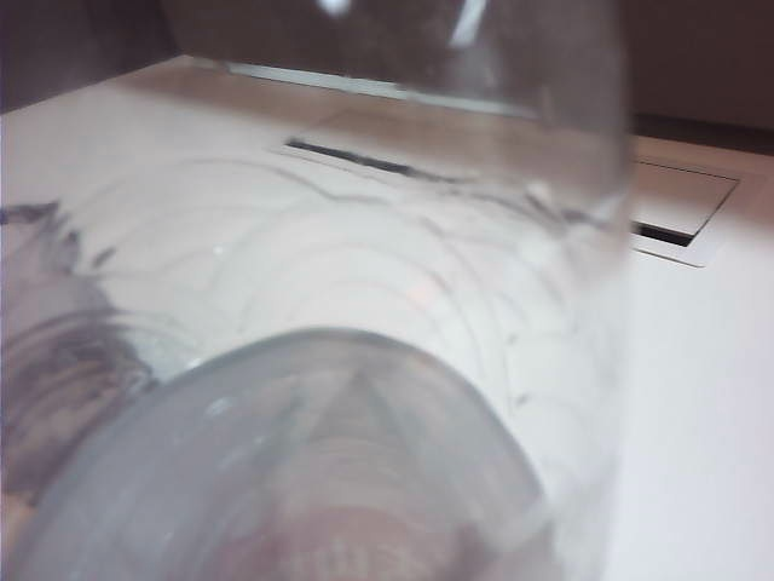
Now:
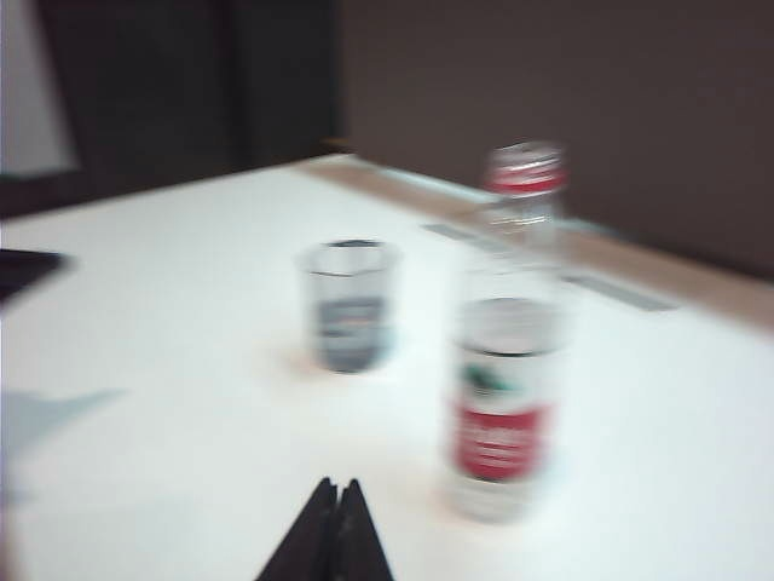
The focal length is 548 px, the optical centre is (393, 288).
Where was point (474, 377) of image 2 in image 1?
out of view
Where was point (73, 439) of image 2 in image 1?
out of view
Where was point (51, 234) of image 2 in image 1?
out of view
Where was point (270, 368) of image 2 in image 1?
out of view
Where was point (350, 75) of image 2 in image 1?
out of view
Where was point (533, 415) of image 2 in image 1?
out of view
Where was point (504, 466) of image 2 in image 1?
out of view
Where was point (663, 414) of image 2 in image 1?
[758, 525]
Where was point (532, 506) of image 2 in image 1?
out of view
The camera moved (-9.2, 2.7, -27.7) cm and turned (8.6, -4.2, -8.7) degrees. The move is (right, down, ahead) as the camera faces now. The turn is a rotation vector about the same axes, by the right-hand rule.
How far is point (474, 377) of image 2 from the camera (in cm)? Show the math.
In image 1: out of view, so can't triangulate
Depth by eye ≈ 29.9 cm
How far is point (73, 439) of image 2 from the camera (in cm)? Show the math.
In image 1: out of view, so can't triangulate
Depth by eye ≈ 43.4 cm
